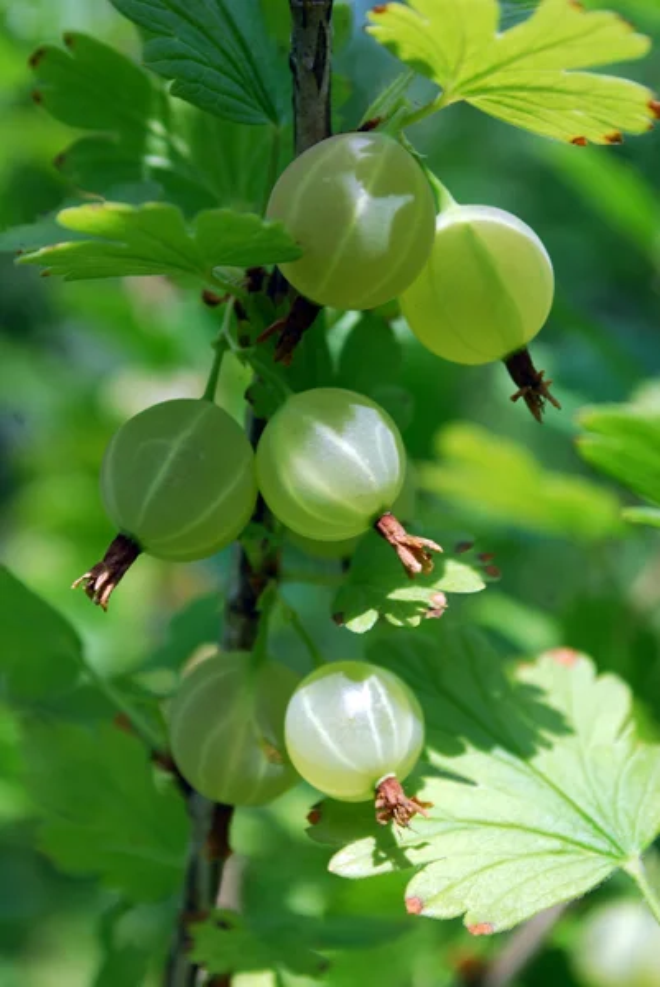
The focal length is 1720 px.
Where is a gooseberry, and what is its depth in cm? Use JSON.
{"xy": [354, 219], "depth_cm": 14.0}
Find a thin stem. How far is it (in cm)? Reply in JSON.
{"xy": [219, 352], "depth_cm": 15.4}
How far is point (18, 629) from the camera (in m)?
0.19
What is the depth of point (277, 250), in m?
0.14
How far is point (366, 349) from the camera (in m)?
0.17
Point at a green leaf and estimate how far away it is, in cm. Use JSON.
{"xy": [160, 242], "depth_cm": 14.1}
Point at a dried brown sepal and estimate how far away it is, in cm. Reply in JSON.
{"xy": [530, 384], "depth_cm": 15.3}
